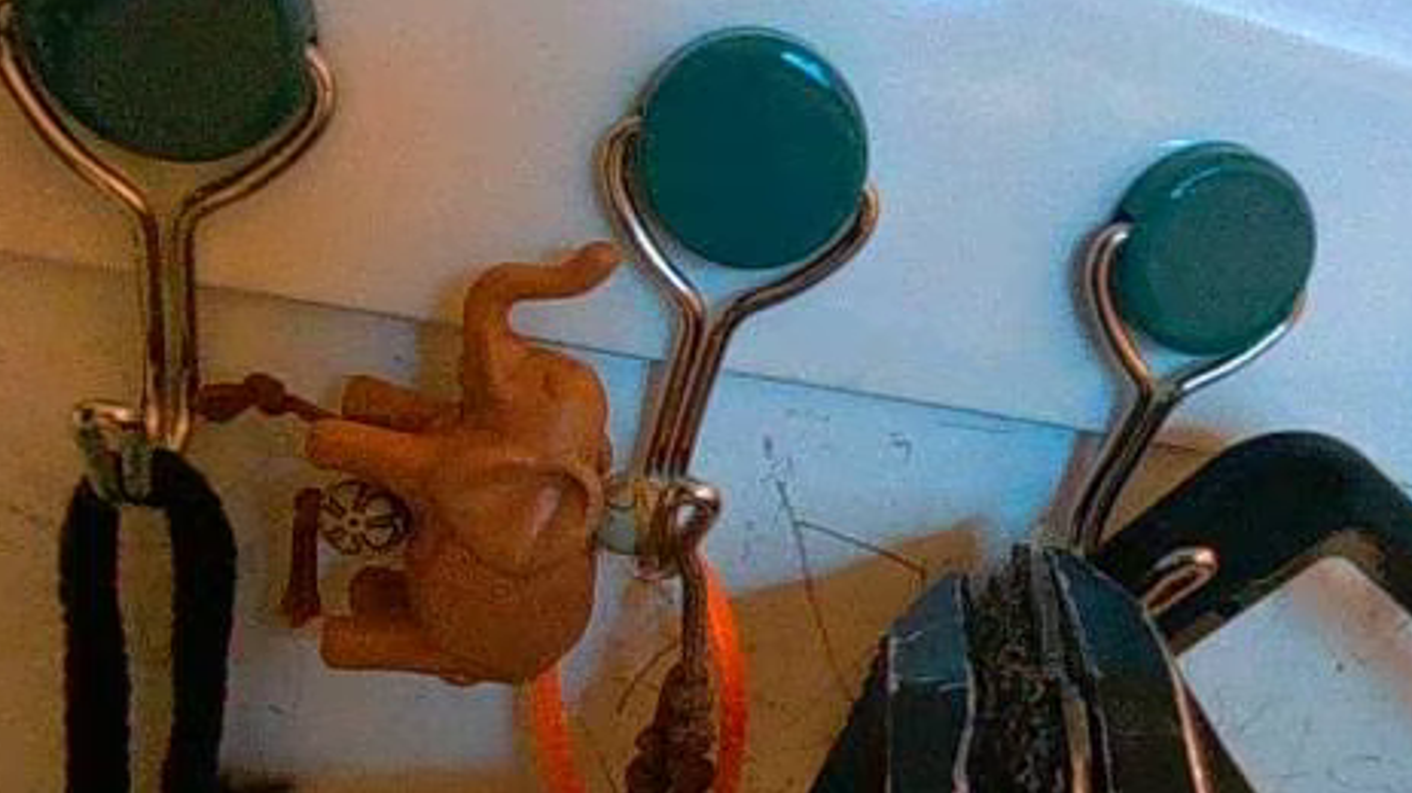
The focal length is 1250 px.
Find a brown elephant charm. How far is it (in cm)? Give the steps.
Location: (498, 471)
Endpoints: (448, 678), (465, 303)
Span in the image = √((465 − 448)² + (678 − 303)²) = 375 px
Actual span ≈ 3.1 cm
Distance from the camera = focal length × actual span ÷ span in the image = 1250 × 3.1 ÷ 375 = 10.3 cm
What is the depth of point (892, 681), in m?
0.089
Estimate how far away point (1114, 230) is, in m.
0.112
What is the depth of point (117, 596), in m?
0.107
